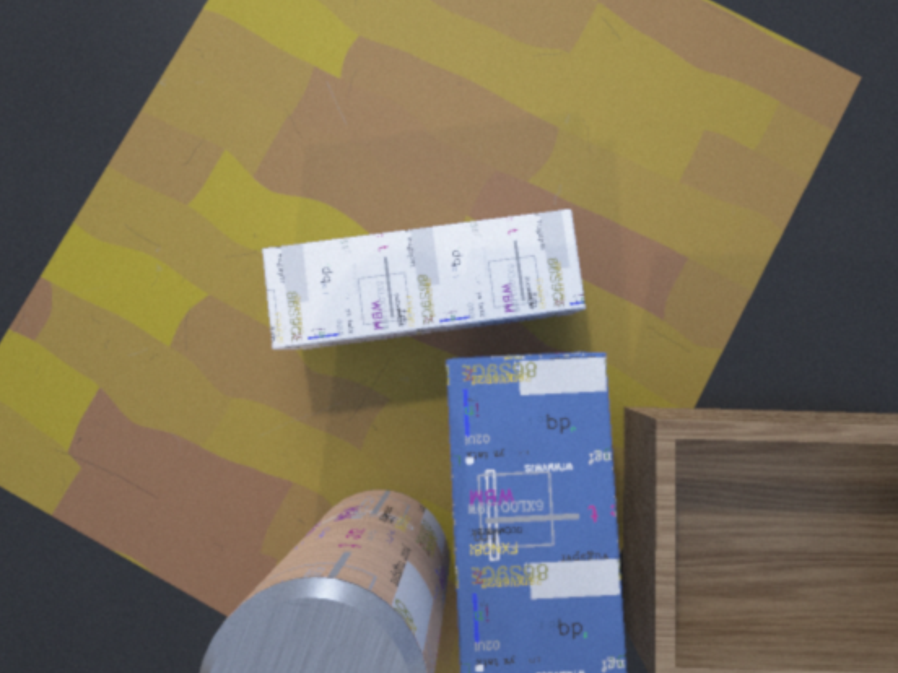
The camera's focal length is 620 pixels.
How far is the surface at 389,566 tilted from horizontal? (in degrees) About 90°
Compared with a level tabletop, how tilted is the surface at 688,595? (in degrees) About 0°
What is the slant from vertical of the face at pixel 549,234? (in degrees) About 90°
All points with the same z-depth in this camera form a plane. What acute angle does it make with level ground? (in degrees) About 3°
